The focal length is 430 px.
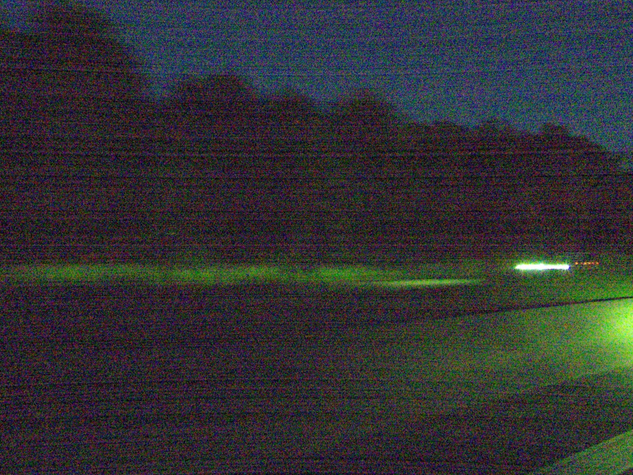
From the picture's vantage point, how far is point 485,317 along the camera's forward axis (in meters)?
4.45

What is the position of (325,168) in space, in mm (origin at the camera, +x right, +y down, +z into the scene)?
(541, -4136, 26959)

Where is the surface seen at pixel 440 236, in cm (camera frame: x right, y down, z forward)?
(974, -10, 3441)

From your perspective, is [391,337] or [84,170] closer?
[391,337]

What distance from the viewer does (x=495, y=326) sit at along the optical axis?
4.53 metres

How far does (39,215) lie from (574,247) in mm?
44676

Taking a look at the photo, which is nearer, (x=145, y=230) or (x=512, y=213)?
(x=145, y=230)

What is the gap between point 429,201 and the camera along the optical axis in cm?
3538

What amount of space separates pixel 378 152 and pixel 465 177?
10.4m

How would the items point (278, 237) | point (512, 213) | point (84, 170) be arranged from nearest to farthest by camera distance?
point (84, 170) < point (278, 237) < point (512, 213)

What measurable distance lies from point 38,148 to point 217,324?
24576mm

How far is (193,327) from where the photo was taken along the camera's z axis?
2975mm

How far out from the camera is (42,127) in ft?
69.4

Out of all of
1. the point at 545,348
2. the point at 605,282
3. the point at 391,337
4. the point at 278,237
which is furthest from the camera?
the point at 278,237

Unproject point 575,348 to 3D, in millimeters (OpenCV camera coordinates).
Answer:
(3091, 1272, 5273)

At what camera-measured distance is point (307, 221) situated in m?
27.3

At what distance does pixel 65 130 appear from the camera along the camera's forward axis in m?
20.8

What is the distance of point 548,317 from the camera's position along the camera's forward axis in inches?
199

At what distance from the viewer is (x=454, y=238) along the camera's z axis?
128 ft

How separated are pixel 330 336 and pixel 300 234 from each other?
2290 cm

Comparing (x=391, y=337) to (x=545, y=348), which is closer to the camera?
(x=391, y=337)

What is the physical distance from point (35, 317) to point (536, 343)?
4.83 meters

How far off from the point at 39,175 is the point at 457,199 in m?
28.8
